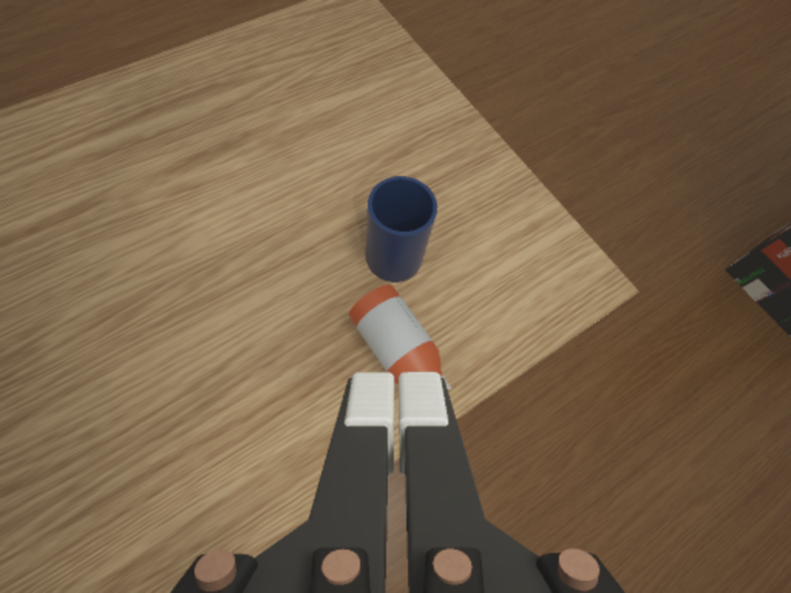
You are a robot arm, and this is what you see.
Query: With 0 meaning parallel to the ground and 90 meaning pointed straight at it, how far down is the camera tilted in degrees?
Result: 66°
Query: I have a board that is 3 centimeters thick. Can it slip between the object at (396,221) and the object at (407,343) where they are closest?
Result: no
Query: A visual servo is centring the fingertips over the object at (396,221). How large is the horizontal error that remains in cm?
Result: 22 centimeters
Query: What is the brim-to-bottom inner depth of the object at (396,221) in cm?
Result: 9 centimeters
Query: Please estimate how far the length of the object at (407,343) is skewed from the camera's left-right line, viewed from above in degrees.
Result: 56°
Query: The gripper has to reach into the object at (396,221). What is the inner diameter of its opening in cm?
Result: 5 centimeters
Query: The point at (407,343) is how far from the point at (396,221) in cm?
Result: 14 centimeters
